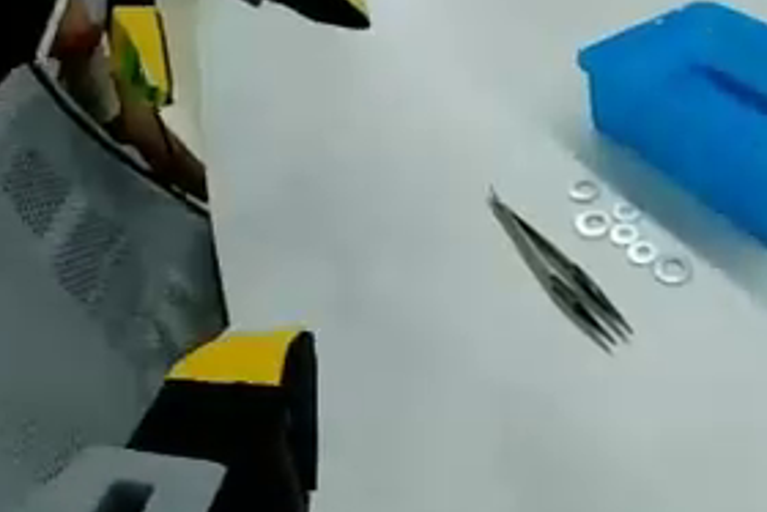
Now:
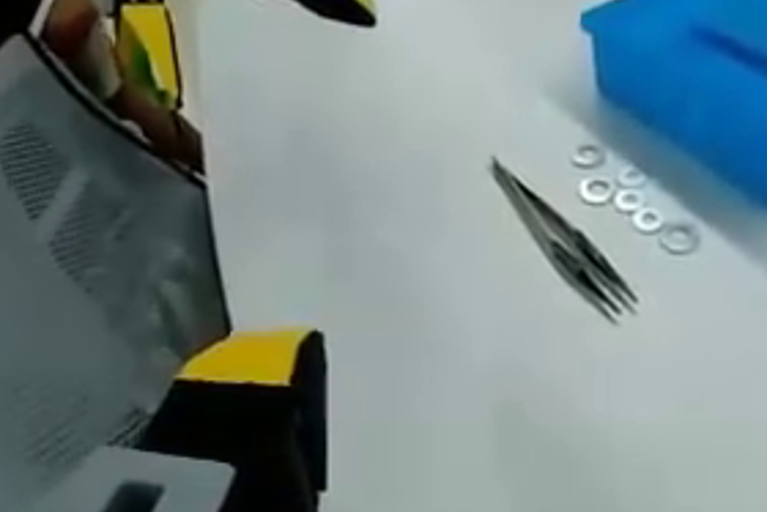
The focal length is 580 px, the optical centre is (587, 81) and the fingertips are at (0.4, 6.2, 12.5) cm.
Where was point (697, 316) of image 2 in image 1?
[690, 345]
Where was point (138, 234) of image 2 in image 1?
[136, 255]
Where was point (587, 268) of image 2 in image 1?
[583, 301]
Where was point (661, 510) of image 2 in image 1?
out of view
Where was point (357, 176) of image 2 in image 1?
[358, 208]
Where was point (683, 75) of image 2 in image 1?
[677, 110]
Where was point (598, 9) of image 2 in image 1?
[594, 46]
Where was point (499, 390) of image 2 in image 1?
[497, 415]
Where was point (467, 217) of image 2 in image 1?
[465, 250]
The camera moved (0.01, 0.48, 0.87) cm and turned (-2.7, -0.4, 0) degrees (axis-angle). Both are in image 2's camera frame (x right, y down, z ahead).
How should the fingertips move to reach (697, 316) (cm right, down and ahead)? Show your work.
Match in image 1: (690, 345)
Lens distortion: too large to triangulate
Depth by eye ≈ 23.1 cm
Right of the camera ≈ 4.7 cm
Down from the camera ≈ 10.1 cm
Offset = (right, down, depth) - fingertips = (4.7, 10.1, 23.1) - (0.4, 6.2, 12.5) = (4.3, 3.9, 10.6) cm
If I closed now, would that point be between the fingertips? no
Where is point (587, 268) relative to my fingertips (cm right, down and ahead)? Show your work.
Match in image 1: (583, 301)
Lens distortion: small
With the camera's turn undone = (583, 301) rotated by (2.7, 0.4, 0) degrees = (587, 270)
Disparity in y = 270 - 268 = 2 px, too small to triangulate
Depth by eye ≈ 25.7 cm
Right of the camera ≈ 0.0 cm
Down from the camera ≈ 8.6 cm
Offset = (right, down, depth) - fingertips = (0.0, 8.6, 25.7) - (0.4, 6.2, 12.5) = (-0.4, 2.4, 13.2) cm
If I closed now, would that point be between the fingertips? no
